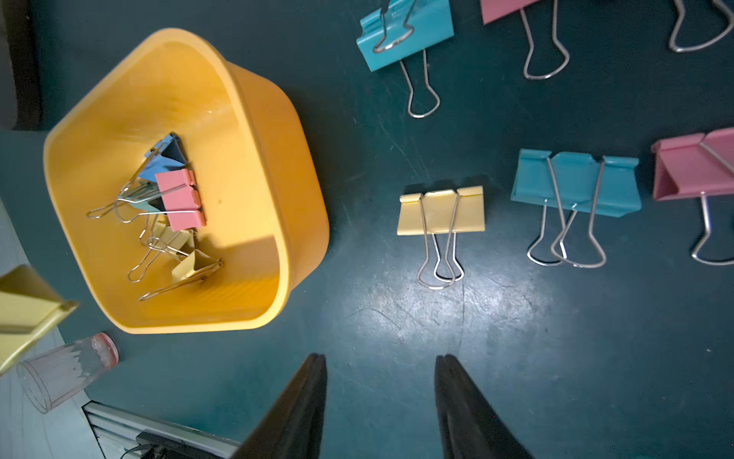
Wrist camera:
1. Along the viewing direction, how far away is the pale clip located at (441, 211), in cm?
15.6 centimetres
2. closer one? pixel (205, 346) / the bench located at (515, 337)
the bench located at (515, 337)
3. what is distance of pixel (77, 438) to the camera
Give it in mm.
504 millimetres
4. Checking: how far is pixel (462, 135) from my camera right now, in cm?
15.5 centimetres
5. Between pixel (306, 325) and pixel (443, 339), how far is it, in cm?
12.4 centimetres
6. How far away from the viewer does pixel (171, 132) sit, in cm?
24.0 centimetres
